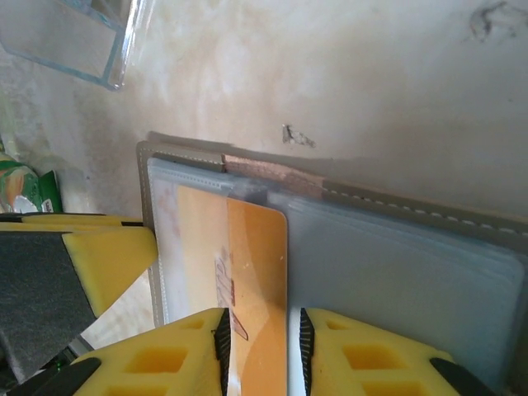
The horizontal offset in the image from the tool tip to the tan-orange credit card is 1.1 cm to the left.
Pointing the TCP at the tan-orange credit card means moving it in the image up.
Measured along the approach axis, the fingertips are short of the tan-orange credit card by 2.9 cm.
